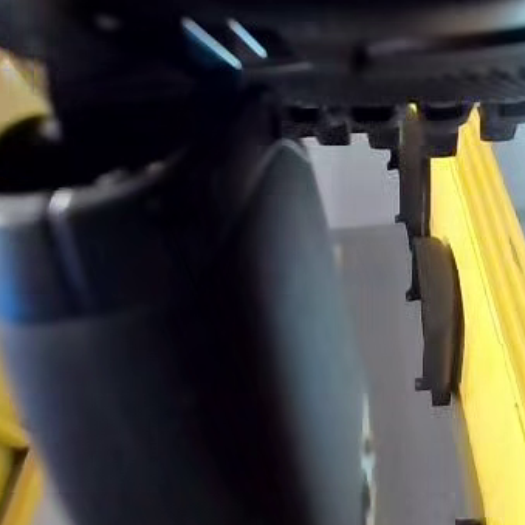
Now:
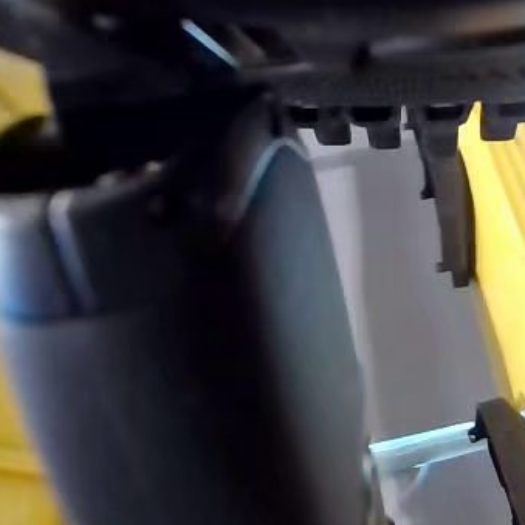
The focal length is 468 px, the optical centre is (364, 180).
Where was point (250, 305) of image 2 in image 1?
on the gripper
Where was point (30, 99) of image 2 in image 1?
hidden
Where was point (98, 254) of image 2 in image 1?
on the gripper
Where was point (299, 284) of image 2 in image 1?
on the gripper
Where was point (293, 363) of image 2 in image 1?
on the gripper
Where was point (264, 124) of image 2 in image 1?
on the gripper
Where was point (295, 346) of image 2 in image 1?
on the gripper
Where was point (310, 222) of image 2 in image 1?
on the gripper
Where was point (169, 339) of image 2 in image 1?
on the gripper
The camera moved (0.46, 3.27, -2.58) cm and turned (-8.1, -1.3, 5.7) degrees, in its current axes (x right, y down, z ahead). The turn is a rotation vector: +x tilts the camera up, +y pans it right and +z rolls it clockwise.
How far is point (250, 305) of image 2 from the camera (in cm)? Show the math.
In image 1: it moves with the camera, so can't triangulate
Depth ≈ 5.5 cm
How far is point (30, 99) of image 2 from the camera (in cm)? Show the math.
In image 1: hidden, so can't triangulate
Depth ≈ 44.5 cm
